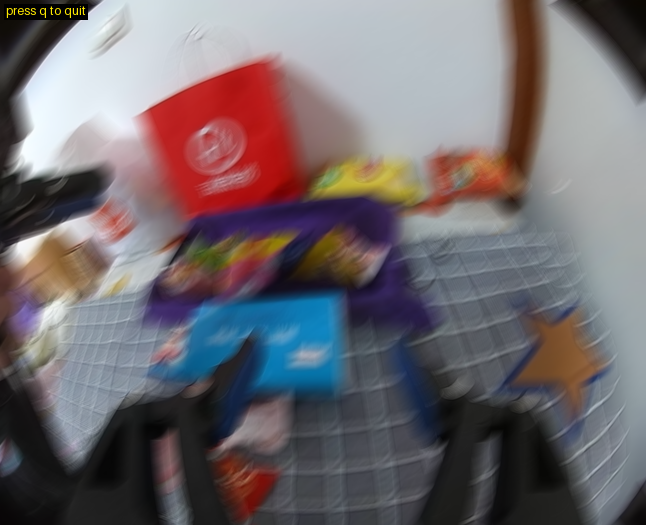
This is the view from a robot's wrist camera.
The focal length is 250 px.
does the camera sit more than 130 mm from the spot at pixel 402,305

Yes.

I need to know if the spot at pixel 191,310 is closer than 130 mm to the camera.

No.

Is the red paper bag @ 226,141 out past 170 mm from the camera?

Yes.

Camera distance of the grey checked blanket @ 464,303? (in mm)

The depth is 256 mm.

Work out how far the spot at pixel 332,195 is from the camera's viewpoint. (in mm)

I'd say 387 mm.

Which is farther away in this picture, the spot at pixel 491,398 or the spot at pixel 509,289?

The spot at pixel 509,289, by depth.

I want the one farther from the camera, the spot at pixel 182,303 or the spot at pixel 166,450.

Looks like the spot at pixel 182,303.

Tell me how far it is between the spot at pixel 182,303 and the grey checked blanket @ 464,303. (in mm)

Roughly 338 mm in a straight line.

